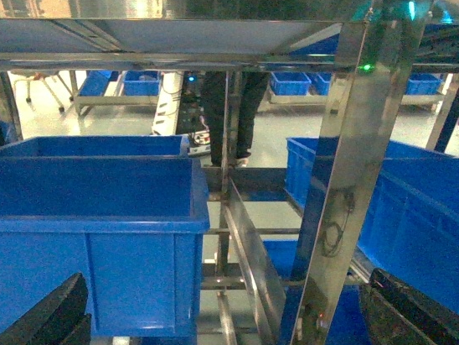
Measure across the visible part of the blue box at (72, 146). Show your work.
Real size: about 48.0 cm
Opposite edges: (3, 146), (188, 146)
Apparent size = 188 - 3 = 185 px
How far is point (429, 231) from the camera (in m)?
0.456
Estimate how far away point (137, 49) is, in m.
0.446
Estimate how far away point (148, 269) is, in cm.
40.1
